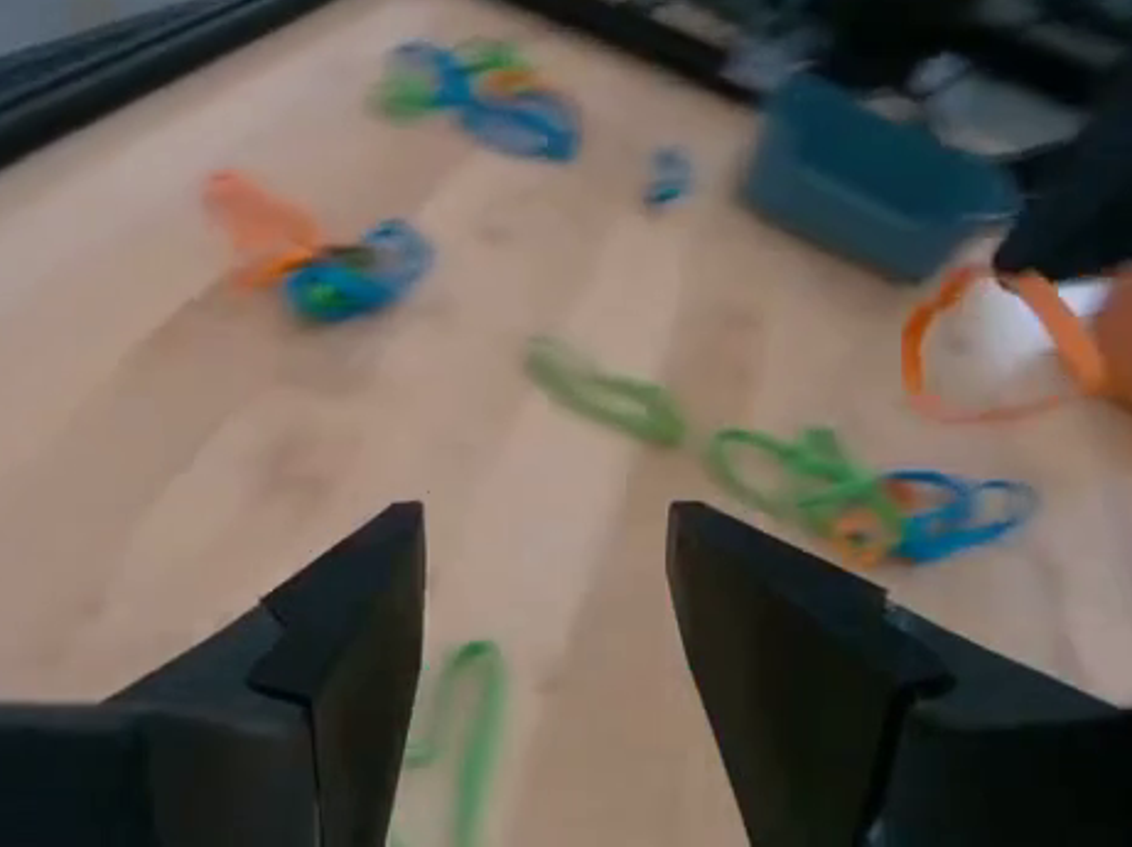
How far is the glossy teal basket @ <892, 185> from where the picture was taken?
536 millimeters
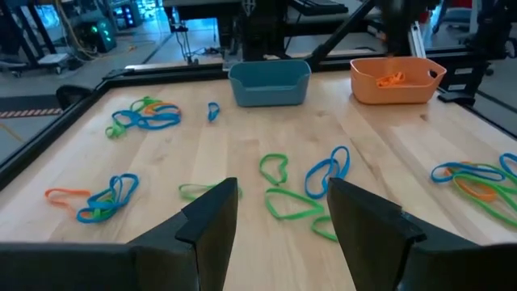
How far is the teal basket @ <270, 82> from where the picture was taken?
562 millimeters
